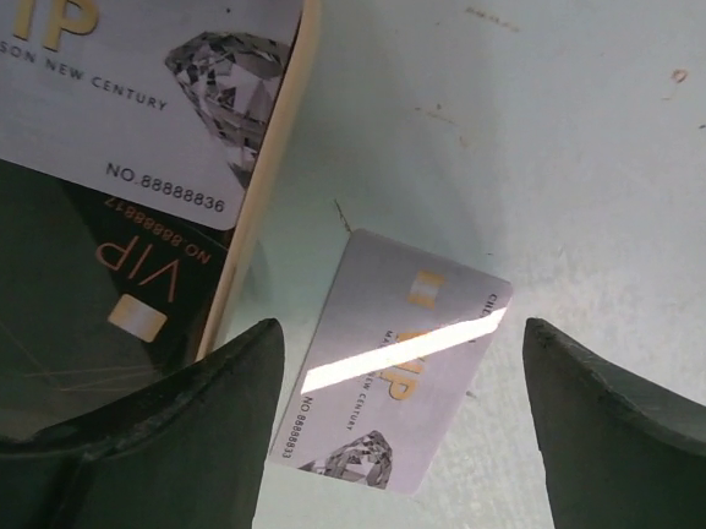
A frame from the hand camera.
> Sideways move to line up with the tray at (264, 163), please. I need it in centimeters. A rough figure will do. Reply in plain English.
About 3 cm to the left.
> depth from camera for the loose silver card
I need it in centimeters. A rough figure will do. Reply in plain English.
Approximately 17 cm.
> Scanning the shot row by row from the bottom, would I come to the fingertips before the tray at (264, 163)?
Yep.
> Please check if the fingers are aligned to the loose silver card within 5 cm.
Yep
